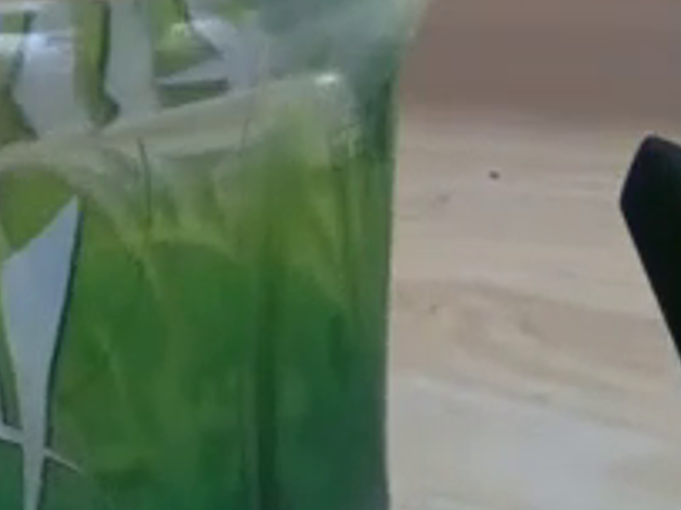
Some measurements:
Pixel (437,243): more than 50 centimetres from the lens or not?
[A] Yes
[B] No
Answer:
B
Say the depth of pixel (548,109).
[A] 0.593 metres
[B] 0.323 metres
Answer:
B
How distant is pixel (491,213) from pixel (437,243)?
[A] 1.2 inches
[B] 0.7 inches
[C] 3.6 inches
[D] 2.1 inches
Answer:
B
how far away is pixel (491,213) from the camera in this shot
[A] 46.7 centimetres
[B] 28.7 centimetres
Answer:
B
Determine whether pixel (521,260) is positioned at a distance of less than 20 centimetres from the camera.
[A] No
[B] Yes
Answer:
A
